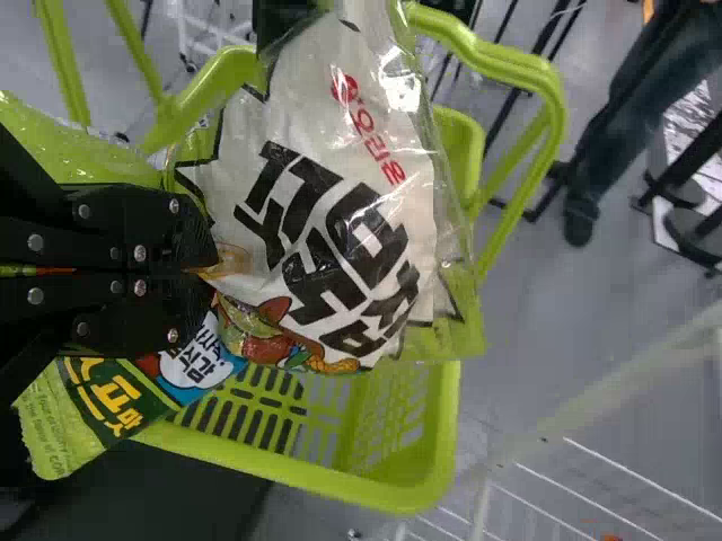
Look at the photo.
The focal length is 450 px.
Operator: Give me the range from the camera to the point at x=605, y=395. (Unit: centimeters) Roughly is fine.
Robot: 31 cm
